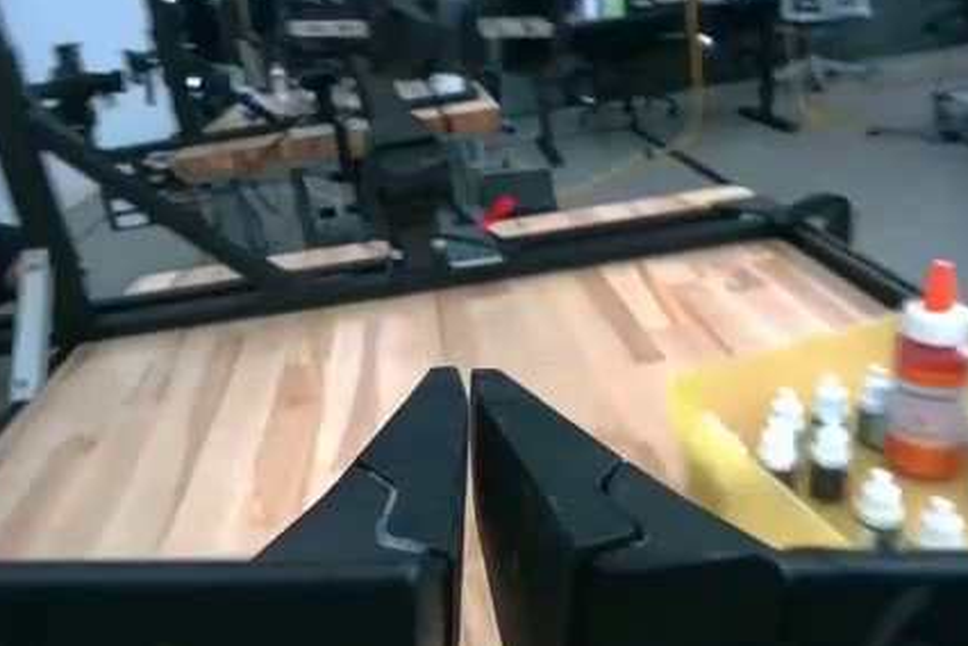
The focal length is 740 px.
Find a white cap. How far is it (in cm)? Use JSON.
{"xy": [878, 503], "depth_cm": 33.9}
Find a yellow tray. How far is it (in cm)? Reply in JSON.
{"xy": [726, 390], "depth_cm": 41.7}
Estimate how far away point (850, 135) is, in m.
4.137
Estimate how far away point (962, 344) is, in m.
0.369
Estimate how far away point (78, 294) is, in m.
0.758
